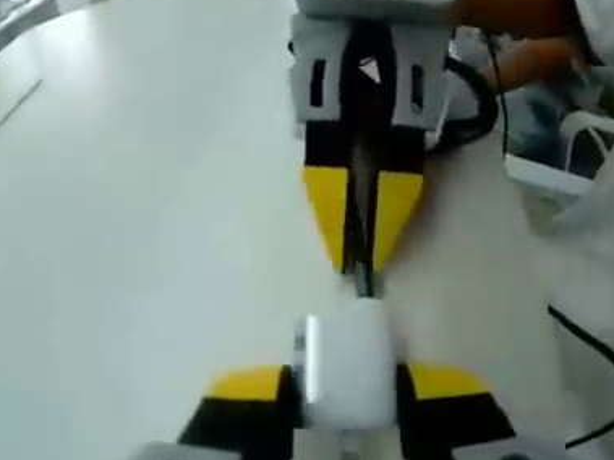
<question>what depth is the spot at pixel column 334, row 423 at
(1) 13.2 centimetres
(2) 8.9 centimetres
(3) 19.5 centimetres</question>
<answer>2</answer>
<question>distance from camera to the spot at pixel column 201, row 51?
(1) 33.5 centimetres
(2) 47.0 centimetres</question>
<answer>1</answer>
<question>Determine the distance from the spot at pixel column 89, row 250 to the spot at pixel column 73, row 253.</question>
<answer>1.4 centimetres</answer>
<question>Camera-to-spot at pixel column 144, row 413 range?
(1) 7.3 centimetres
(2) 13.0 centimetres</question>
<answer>2</answer>
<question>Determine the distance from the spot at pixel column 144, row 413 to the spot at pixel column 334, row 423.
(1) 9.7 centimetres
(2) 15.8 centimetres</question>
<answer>1</answer>
